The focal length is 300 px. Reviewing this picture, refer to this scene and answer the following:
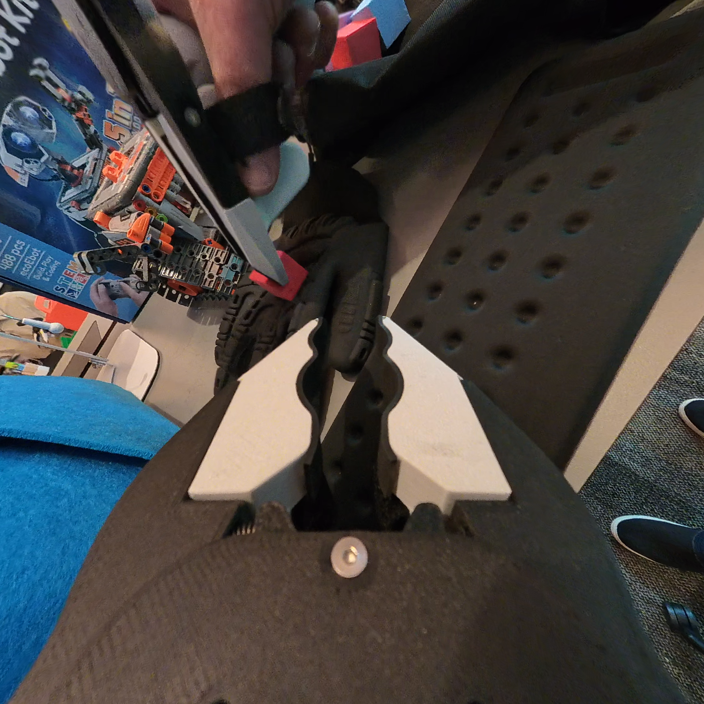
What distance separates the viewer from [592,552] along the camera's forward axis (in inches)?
2.09

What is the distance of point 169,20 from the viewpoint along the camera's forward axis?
12.1cm

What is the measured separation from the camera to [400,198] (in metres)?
0.219

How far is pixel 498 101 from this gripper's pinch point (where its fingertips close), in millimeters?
186

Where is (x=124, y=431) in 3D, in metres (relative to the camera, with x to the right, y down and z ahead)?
(-0.109, 0.038, 0.141)

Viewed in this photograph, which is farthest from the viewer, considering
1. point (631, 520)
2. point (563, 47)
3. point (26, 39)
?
point (631, 520)

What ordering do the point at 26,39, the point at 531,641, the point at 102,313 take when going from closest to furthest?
the point at 531,641, the point at 26,39, the point at 102,313

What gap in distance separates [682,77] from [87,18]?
22.3 centimetres

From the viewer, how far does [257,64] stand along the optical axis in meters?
0.119

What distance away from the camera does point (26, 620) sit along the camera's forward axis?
0.246 ft

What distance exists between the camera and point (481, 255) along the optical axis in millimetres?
147

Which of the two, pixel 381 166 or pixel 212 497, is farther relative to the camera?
pixel 381 166

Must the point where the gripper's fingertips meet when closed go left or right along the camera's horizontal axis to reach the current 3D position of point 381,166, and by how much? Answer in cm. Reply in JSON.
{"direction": "right", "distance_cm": 2.4}

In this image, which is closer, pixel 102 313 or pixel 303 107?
pixel 303 107

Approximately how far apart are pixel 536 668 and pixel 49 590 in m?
0.117

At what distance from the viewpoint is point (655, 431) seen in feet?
2.836

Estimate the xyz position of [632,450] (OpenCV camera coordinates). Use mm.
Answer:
(834, 292, 879)

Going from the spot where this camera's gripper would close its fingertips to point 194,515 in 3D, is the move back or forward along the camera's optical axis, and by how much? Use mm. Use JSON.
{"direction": "back", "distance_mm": 93}

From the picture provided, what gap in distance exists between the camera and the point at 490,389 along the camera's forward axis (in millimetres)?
122

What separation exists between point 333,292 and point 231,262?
0.122m

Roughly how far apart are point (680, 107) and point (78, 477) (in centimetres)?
27.5

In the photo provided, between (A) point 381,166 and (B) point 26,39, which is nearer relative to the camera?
(A) point 381,166

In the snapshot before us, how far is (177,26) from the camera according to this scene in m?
0.122

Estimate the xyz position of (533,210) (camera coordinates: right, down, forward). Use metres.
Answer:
(0.085, -0.066, 0.138)

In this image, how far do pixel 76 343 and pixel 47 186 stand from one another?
13.95 inches

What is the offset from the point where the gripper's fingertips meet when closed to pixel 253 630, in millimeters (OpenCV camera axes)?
(-14, 55, -110)

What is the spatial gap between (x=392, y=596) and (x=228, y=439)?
0.050 m
